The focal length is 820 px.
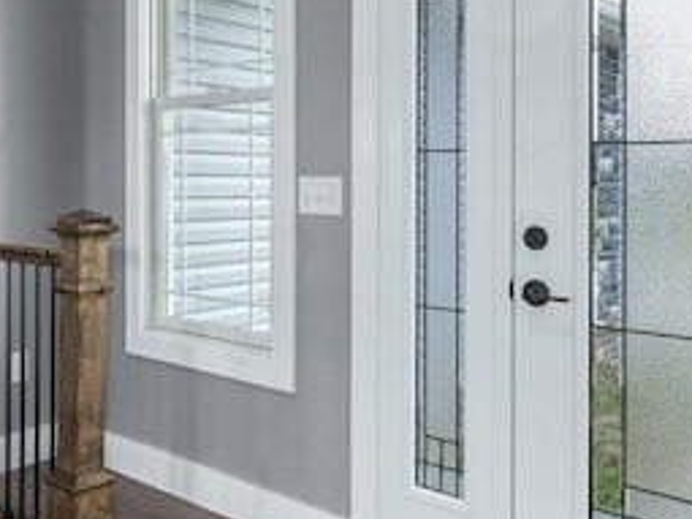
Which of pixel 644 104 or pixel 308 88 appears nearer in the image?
pixel 644 104

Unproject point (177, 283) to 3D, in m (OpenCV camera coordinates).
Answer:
(-0.66, 0.09, 3.14)

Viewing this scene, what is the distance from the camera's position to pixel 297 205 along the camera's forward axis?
8.75 feet

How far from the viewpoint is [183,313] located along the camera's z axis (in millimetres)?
3138

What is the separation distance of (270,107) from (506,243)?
996mm

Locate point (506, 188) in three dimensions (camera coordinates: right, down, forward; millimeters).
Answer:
(406, -191, 2227)

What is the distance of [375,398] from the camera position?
2.52 meters

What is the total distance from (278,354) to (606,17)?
4.65ft

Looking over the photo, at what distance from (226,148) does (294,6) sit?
0.63 metres

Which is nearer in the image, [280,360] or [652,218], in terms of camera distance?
[652,218]

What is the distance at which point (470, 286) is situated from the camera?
2.32m

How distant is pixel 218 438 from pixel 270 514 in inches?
12.6

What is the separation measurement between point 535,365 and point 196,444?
1.35 metres

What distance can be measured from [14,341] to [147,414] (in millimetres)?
638

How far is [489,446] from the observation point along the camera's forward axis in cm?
232

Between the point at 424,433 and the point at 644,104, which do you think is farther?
the point at 424,433

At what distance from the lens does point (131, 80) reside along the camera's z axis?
3.09m

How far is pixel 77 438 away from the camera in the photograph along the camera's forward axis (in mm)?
2461

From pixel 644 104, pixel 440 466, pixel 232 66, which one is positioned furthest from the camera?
pixel 232 66

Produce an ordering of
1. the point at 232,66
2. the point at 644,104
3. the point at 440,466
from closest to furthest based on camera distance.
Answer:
the point at 644,104
the point at 440,466
the point at 232,66

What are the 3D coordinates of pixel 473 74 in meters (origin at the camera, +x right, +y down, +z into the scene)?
(0.33, -0.50, 2.25)

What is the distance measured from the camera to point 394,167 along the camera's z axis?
243 centimetres

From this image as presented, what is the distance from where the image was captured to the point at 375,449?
99.6 inches
